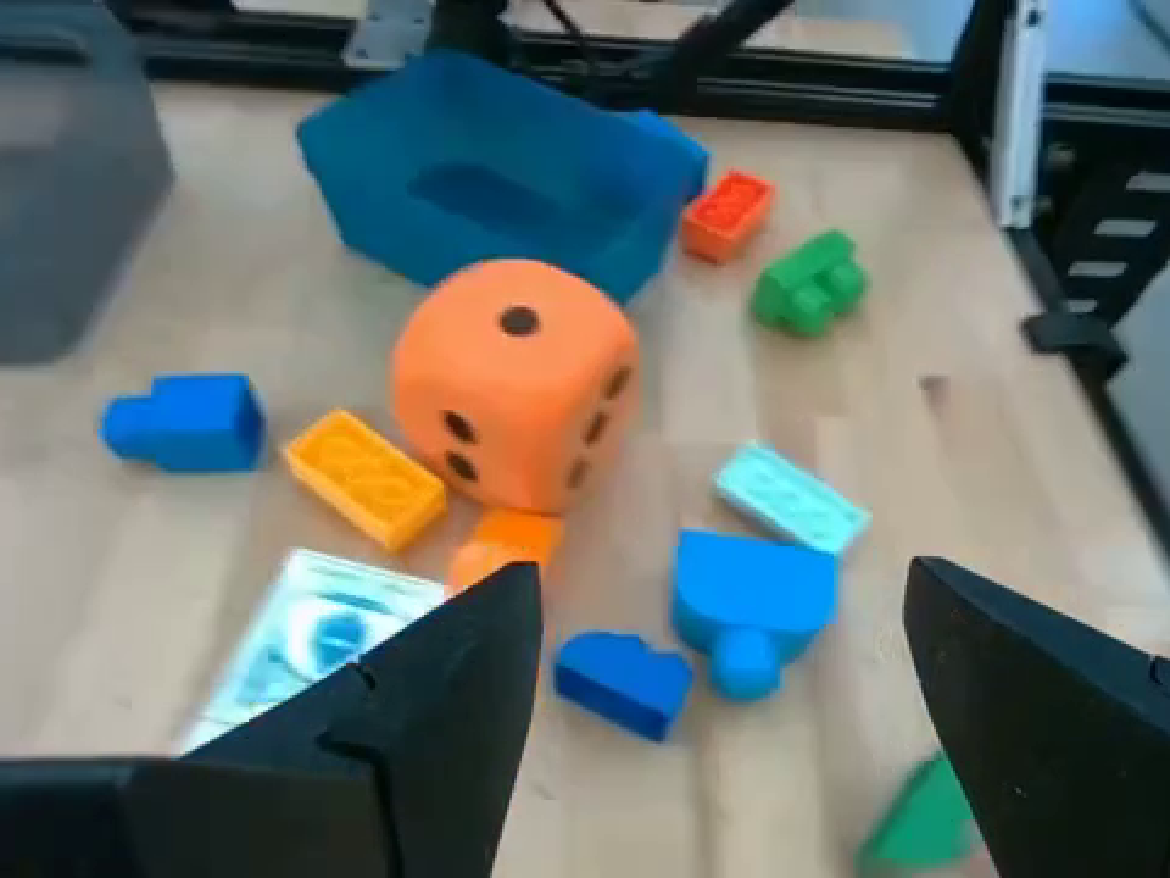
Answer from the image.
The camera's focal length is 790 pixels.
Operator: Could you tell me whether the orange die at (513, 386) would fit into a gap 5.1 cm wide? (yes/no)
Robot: No.
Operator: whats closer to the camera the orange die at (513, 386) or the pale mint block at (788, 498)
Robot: The orange die.
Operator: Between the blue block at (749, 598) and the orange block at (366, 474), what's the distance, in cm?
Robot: 16.8 cm.
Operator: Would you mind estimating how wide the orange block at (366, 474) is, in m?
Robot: 0.036 m.
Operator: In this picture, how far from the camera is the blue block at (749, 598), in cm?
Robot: 30.3 cm.
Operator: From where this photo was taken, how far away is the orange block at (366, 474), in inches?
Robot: 13.2 in.
